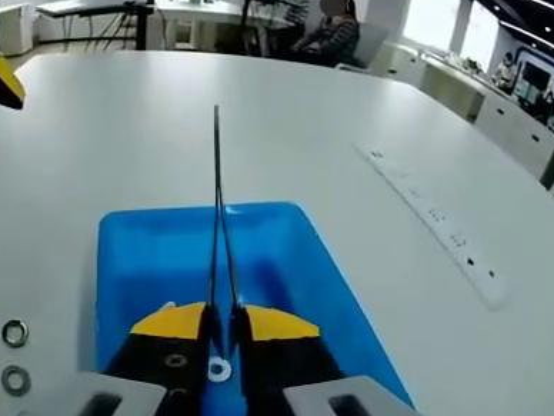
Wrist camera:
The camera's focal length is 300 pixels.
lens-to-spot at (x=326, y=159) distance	363 mm
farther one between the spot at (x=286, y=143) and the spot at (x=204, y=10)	The spot at (x=204, y=10)
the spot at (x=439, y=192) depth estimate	370 mm
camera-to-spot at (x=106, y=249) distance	135 mm
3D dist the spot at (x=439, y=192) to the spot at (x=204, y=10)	2078 mm
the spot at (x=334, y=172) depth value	342 mm
